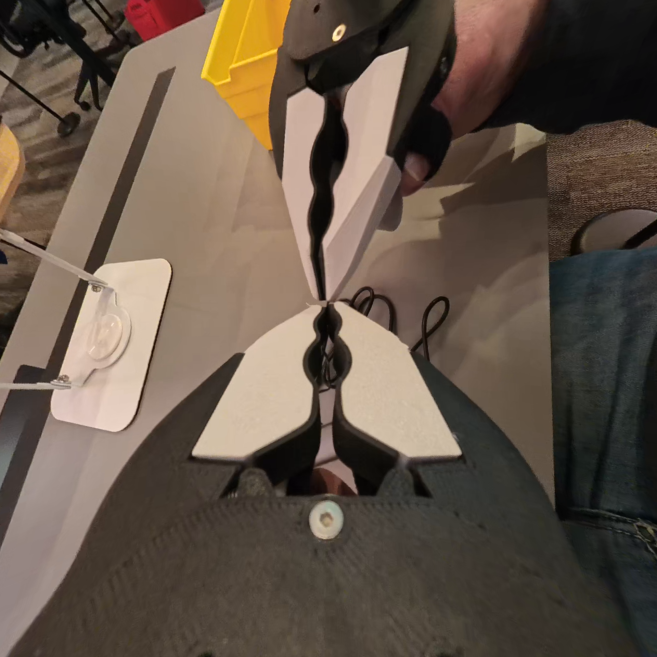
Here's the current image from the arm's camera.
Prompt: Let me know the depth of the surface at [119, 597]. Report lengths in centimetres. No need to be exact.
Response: That's 4 cm.

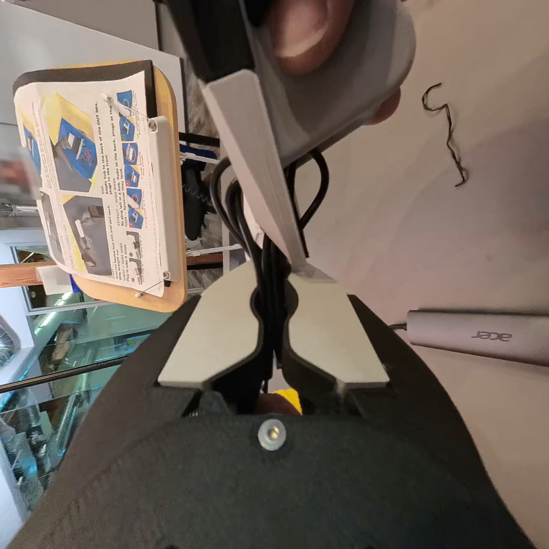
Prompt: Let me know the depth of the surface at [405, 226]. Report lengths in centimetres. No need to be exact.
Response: That's 20 cm.

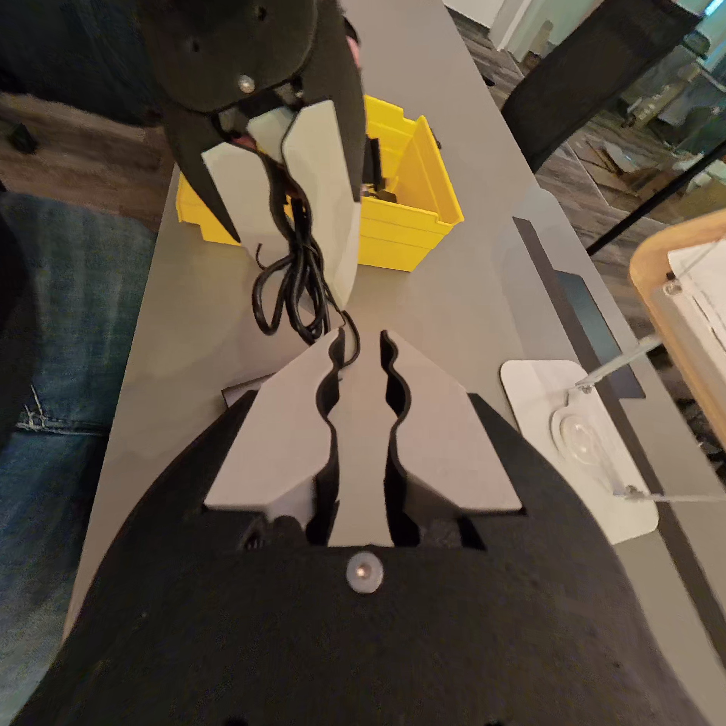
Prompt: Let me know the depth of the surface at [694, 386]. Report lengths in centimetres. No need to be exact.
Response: That's 25 cm.

